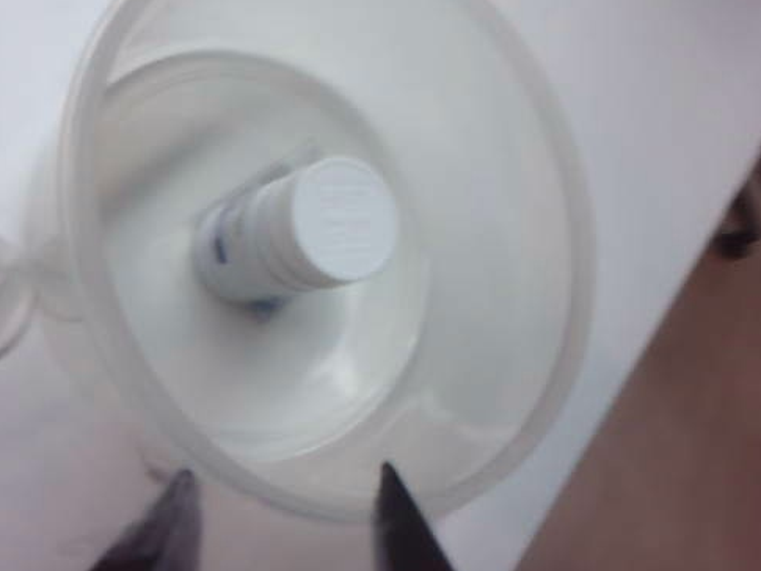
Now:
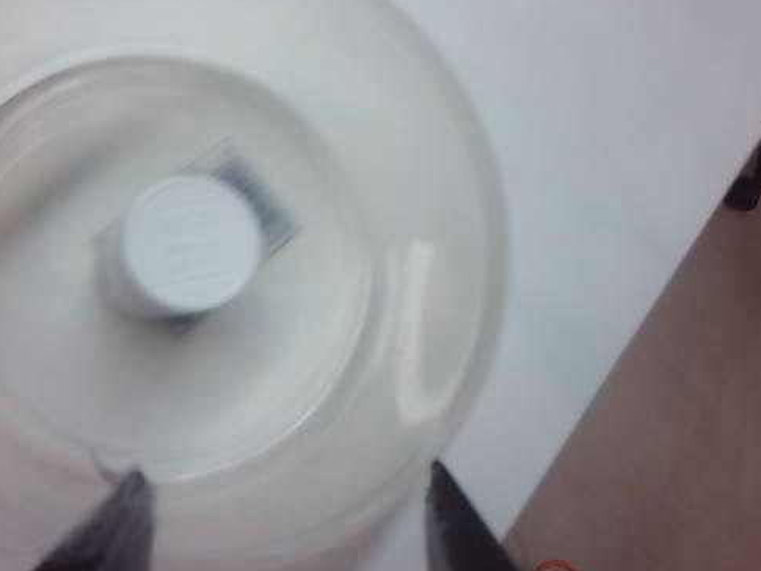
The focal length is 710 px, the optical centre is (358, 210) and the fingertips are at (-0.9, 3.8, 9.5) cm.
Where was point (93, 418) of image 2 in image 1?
[182, 391]
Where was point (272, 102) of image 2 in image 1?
[350, 114]
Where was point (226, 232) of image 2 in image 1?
[375, 213]
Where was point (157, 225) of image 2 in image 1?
[319, 197]
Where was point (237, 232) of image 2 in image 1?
[384, 215]
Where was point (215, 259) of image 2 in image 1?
[363, 237]
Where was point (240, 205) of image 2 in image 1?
[387, 190]
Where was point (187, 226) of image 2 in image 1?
[342, 203]
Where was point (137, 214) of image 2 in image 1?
[304, 184]
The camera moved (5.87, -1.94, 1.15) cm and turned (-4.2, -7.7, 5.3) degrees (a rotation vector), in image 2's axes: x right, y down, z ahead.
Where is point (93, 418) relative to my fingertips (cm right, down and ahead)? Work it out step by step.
Same point in image 1: (182, 391)
Lens distortion: small
Without the rotation = (182, 391) rotated by (4.2, 7.7, -5.3) degrees = (297, 344)
Parallax in x = 297 - 93 = 204 px
Pixels from centre = 297 - 358 = -61 px
Depth = (focal length * move right - pixels from centre * move ahead) / parallax = (710 * 5.87 - (-61) * 1.15) / 204 = (4167.7 - (-70.15)) / 204 = 4237.85 / 204 = 20.8 cm
Right of the camera = (x - centre x) * depth / focal length = (93 - 358) * 20.8 / 710 = -7.8 cm
Down from the camera = (y - centre y) * depth / focal length = (418 - 210) * 20.8 / 710 = 6.1 cm
From the fingertips = (right, down, depth) - fingertips = (-7.8, 6.1, 20.8) - (-0.9, 3.8, 9.5) = (-6.9, 2.3, 11.3) cm
Is that point where the fingertips would close? no
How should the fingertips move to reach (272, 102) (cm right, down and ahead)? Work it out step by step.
Same point in image 1: (350, 114)
Lens distortion: small
Without the rotation = (350, 114) rotated by (4.2, 7.7, -5.3) degrees = (435, 56)
Parallax in x = 435 - 272 = 163 px
Pixels from centre = 435 - 358 = 77 px
Depth = (focal length * move right - pixels from centre * move ahead) / parallax = (710 * 5.87 - 77 * 1.15) / 163 = (4167.7 - 88.55) / 163 = 4079.15 / 163 = 25.0 cm
Right of the camera = (x - centre x) * depth / focal length = (272 - 358) * 25.0 / 710 = -3.0 cm
Down from the camera = (y - centre y) * depth / focal length = (102 - 210) * 25.0 / 710 = -3.8 cm
From the fingertips = (right, down, depth) - fingertips = (-3.0, -3.8, 25.0) - (-0.9, 3.8, 9.5) = (-2.1, -7.6, 15.5) cm
Is that point where the fingertips would close? no
